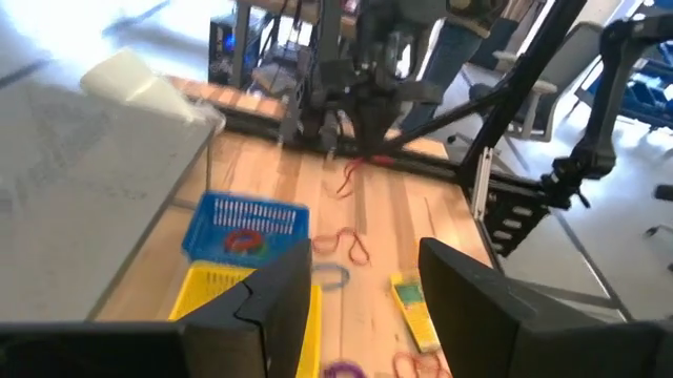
Q1. From where this photo was taken, how far away is the surface at (280, 135)?
1. 109 millimeters
2. 380 millimeters
3. 709 millimeters
4. 204 millimeters
A1. 3. 709 millimeters

Q2. How far is the surface at (125, 347) from where the picture was taken?
1. 35 millimeters
2. 24 millimeters
A2. 1. 35 millimeters

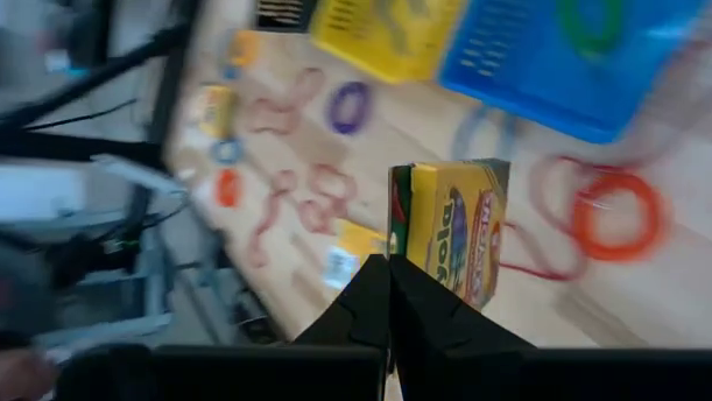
Q3. From where this photo was taken, how far away is the surface at (104, 252)?
1. 743 millimeters
2. 483 millimeters
A3. 1. 743 millimeters

Q4. How far is the surface at (464, 33) from where the picture was taken?
1. 244 millimeters
2. 468 millimeters
A4. 1. 244 millimeters

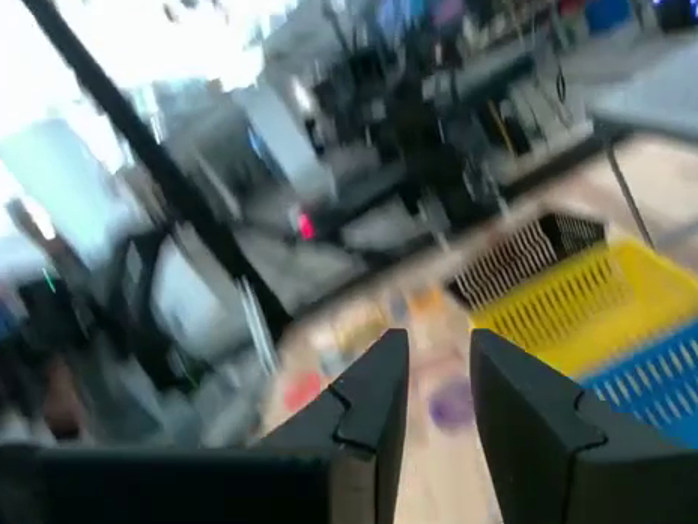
Q5. From where this photo was taken, how far away is the surface at (199, 360)?
1. 315 millimeters
2. 182 millimeters
3. 545 millimeters
4. 943 millimeters
A5. 4. 943 millimeters

Q6. How far is the surface at (316, 279) from where the picture was taken?
1. 934 millimeters
2. 550 millimeters
A6. 1. 934 millimeters

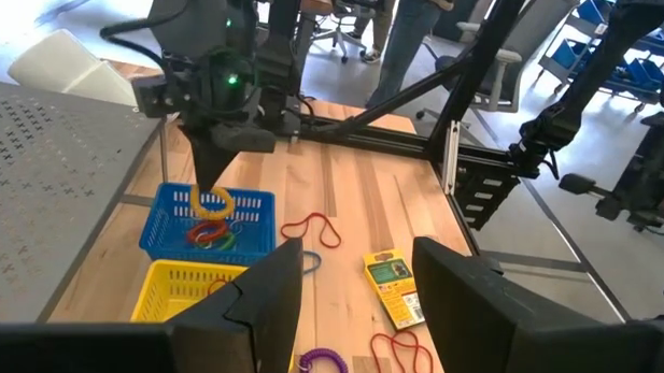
Q7. From where this photo was taken, how far away is the surface at (630, 287)?
1. 1001 millimeters
2. 2012 millimeters
A7. 2. 2012 millimeters

Q8. How far is the surface at (100, 287) from where the picture was taken?
1. 1788 millimeters
2. 837 millimeters
3. 3820 millimeters
4. 392 millimeters
A8. 4. 392 millimeters

